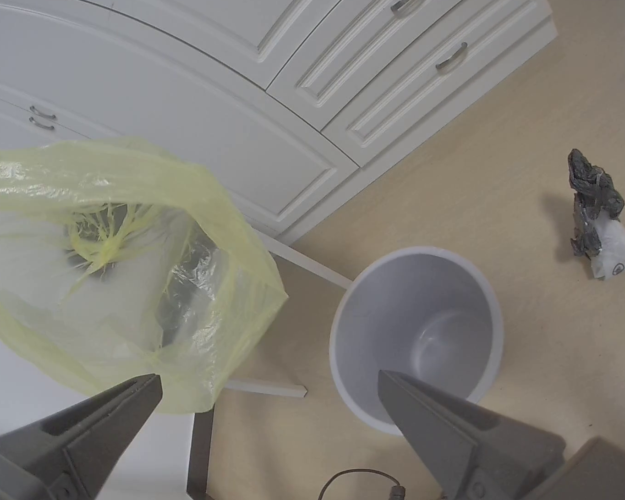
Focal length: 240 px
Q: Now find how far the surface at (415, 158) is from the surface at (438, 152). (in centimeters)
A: 7.6
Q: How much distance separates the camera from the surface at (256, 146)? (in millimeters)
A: 643
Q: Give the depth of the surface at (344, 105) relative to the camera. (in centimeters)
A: 57.5
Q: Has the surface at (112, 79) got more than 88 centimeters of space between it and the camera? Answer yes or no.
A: No.
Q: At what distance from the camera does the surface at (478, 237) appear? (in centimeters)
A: 47.2
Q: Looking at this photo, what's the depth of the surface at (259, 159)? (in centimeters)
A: 67.9
